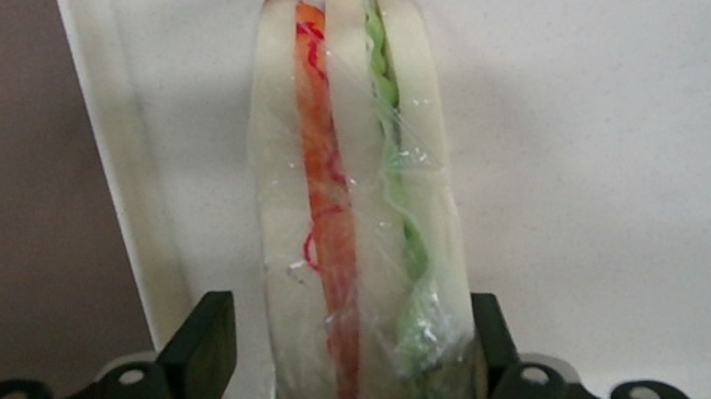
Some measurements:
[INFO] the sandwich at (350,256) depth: 0.133 meters.
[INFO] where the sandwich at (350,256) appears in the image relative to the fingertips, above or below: Above.
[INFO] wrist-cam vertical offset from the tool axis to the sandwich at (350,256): 0.028 meters up.
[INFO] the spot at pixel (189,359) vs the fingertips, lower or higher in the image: Lower.
